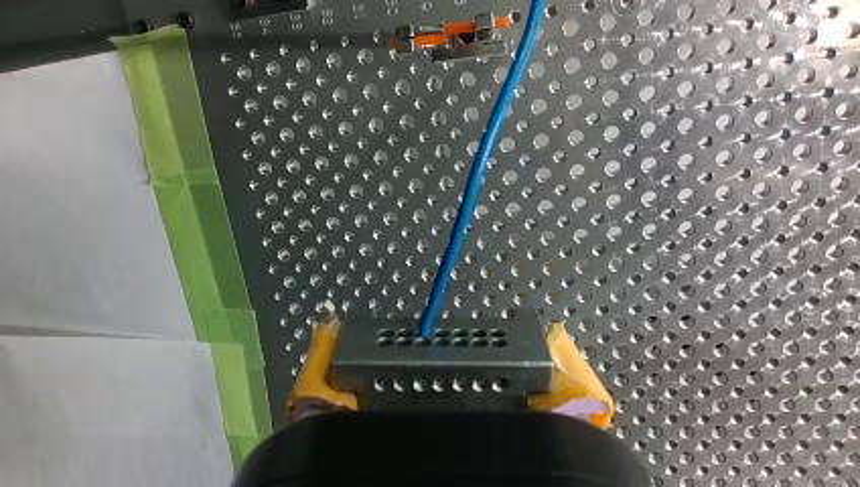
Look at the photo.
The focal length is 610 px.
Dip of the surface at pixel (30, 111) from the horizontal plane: 1°
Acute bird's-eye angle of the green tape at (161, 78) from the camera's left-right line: 82°
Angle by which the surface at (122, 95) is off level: 0°
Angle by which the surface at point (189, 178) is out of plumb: 90°
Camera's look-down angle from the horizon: 69°
